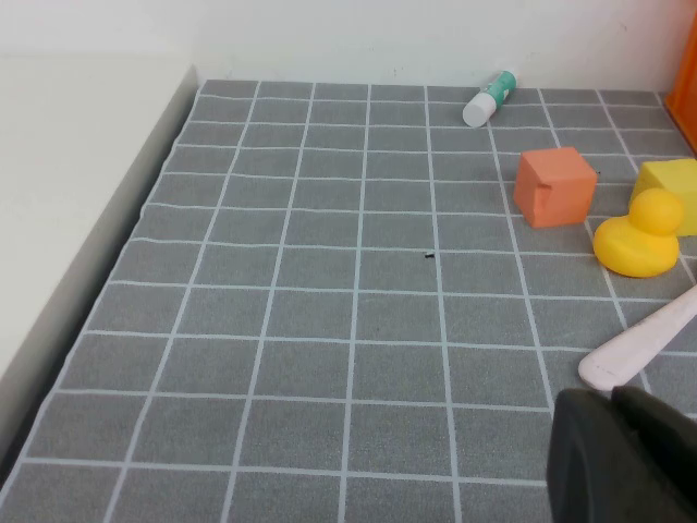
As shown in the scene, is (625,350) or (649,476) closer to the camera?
(649,476)

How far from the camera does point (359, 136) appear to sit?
20.11 inches

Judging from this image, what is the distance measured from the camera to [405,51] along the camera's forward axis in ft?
1.86

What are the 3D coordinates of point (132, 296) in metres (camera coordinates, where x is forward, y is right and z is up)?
(0.373, -0.120, -0.015)

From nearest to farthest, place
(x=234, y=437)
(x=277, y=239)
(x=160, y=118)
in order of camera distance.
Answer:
1. (x=234, y=437)
2. (x=277, y=239)
3. (x=160, y=118)

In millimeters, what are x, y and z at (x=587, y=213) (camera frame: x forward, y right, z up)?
(418, 154, 36)

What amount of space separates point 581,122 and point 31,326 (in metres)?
0.42

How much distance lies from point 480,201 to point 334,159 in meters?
0.11

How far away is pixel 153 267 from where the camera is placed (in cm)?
39.3

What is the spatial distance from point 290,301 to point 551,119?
0.941ft

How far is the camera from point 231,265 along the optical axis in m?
0.39

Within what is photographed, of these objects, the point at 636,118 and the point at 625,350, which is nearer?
the point at 625,350

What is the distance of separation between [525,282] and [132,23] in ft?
1.36

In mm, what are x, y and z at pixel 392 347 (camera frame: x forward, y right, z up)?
(342, 25, -40)

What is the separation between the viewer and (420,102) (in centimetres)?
55.3

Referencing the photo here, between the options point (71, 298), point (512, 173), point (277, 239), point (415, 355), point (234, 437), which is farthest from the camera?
point (512, 173)

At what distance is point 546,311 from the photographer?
0.36 m

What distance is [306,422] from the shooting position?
0.31 meters

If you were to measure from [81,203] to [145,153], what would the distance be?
75 mm

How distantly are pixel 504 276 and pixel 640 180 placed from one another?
0.369ft

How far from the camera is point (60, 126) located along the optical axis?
508 millimetres

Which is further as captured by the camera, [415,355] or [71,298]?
[71,298]

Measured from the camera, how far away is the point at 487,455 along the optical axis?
29.2 cm
